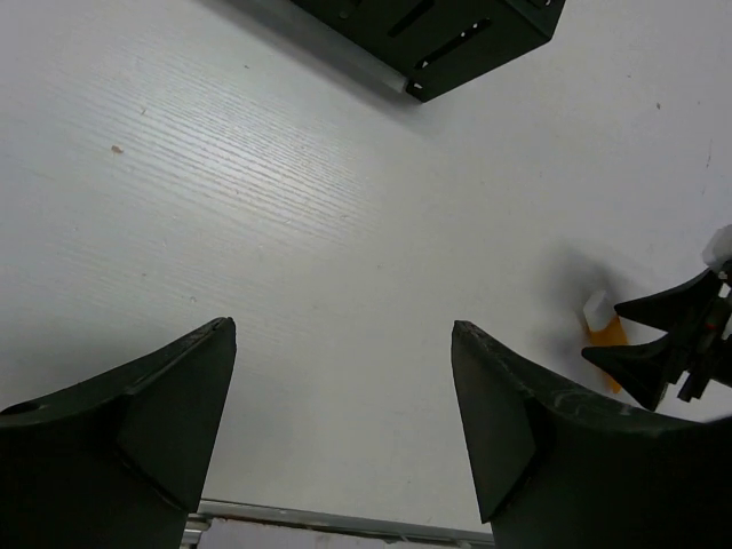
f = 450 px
Q: Work out how far left or right the orange white-capped tube is from the claw. Use inches. Use a full sentence.
A: Relative to the jaws, the side-to-side position of the orange white-capped tube is 9.8 inches to the right.
Q: How far ahead of the fingertips, in the direction they point, is the orange white-capped tube? Use inches. Use a full sentence.
A: The approach-axis offset between the TCP and the orange white-capped tube is 6.8 inches.
